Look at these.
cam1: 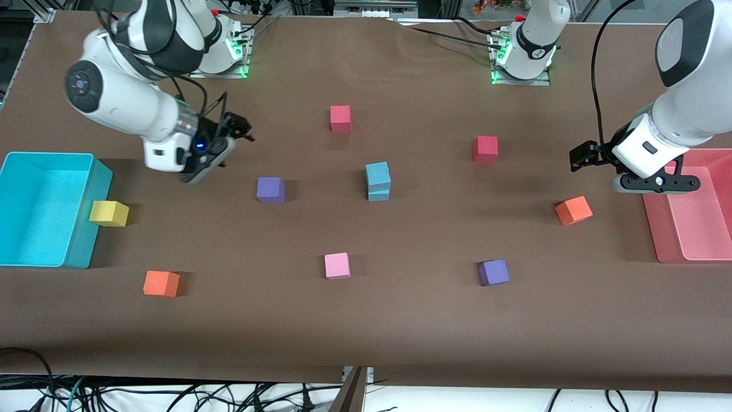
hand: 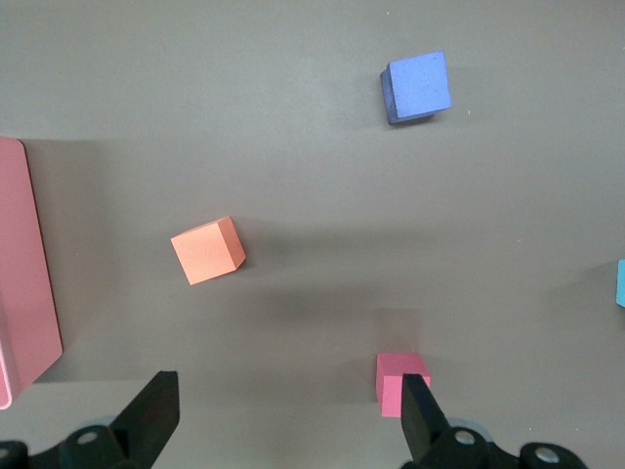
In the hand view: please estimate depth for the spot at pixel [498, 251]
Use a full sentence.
Relative to the camera, the spot at pixel [498, 251] sits at a depth of 497 millimetres.
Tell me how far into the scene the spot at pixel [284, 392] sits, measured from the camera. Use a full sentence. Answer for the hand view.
The range from the camera to the spot at pixel [284, 392] is 543 millimetres.
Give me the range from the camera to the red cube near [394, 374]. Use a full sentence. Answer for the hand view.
The z-distance from the camera to the red cube near [394, 374] is 471 millimetres.
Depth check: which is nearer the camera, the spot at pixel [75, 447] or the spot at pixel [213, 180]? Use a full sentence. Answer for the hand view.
Measured from the camera, the closer of the spot at pixel [75, 447] and the spot at pixel [213, 180] is the spot at pixel [75, 447].
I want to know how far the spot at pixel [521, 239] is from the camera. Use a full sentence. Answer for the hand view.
The distance from the camera to the spot at pixel [521, 239] is 493 millimetres.
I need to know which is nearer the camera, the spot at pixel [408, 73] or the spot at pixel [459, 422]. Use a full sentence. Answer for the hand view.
Of the spot at pixel [408, 73] and the spot at pixel [459, 422], the lower depth value goes to the spot at pixel [408, 73].
